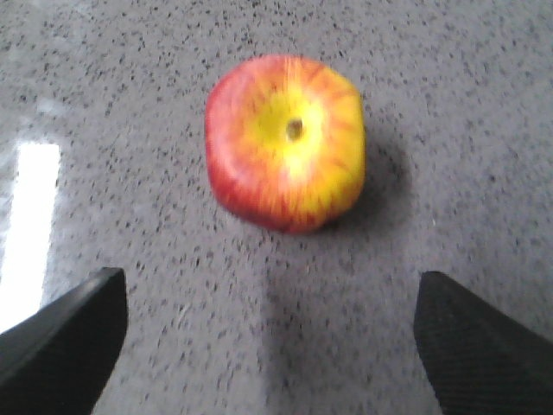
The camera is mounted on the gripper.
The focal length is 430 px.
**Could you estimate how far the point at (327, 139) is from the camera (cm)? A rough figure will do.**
15 centimetres

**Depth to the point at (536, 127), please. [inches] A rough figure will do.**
9 inches

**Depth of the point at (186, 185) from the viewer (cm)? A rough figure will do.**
21 centimetres

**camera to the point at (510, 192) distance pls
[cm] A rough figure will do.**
22 centimetres

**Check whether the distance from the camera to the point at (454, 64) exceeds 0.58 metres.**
no

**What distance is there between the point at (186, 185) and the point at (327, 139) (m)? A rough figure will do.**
0.09 metres

